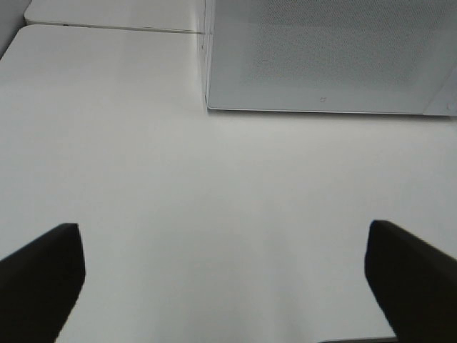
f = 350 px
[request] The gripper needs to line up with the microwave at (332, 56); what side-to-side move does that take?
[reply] 14.3 centimeters right or so.
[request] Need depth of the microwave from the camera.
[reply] About 46.2 centimeters.
